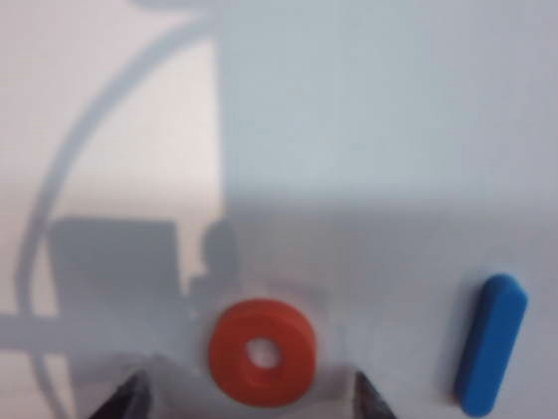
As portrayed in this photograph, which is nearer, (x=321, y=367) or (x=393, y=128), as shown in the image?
(x=393, y=128)

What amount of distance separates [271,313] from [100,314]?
0.042 m

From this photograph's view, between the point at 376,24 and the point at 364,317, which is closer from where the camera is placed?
the point at 376,24

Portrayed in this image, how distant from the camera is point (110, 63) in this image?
8.9cm

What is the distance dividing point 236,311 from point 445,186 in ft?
0.171

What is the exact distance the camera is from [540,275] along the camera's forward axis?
0.310 ft

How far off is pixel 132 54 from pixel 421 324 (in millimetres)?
83

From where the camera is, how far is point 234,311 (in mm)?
102

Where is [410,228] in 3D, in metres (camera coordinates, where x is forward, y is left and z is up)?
(0.094, -0.028, -0.004)

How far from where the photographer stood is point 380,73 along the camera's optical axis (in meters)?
0.084

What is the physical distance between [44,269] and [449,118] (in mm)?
95

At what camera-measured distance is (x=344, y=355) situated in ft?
0.349

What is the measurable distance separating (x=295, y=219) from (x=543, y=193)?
0.050 metres

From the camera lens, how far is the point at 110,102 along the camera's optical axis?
0.092 meters

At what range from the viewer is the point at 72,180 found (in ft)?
0.324

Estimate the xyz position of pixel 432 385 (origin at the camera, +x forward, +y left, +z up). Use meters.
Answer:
(0.107, -0.036, -0.042)

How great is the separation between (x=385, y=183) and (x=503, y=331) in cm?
4.0

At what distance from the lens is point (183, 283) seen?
10.4 centimetres

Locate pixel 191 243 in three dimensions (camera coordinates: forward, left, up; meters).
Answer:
(0.101, 0.019, -0.007)

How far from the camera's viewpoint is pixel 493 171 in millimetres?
88
